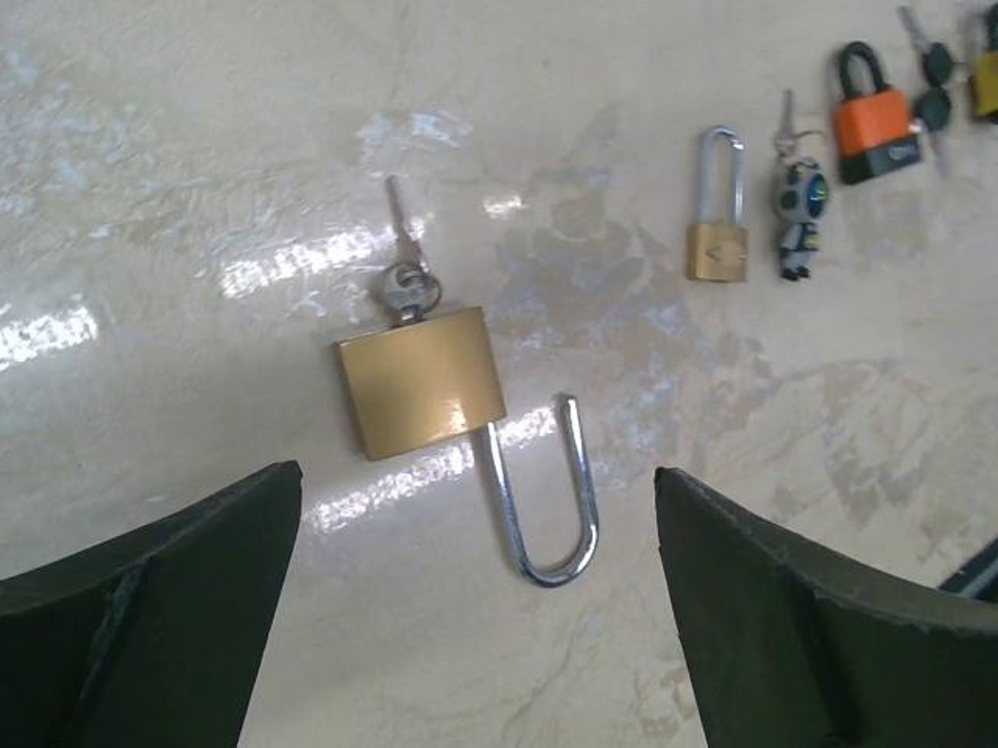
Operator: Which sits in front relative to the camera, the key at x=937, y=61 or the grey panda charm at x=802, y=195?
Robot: grey panda charm
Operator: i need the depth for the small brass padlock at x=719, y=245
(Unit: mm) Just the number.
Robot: 287
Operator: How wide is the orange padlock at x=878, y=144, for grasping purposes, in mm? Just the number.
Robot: 39
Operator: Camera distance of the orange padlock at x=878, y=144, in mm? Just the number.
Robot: 313
